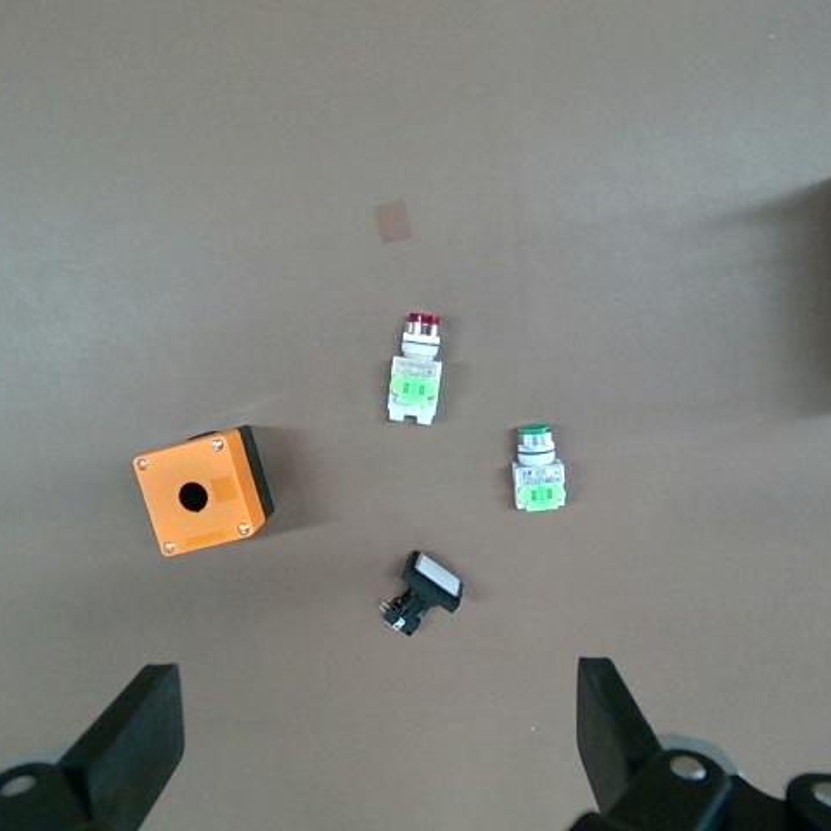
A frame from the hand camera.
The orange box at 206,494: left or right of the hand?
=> Left
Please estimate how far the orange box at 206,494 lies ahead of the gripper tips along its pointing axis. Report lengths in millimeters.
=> ~339 millimeters
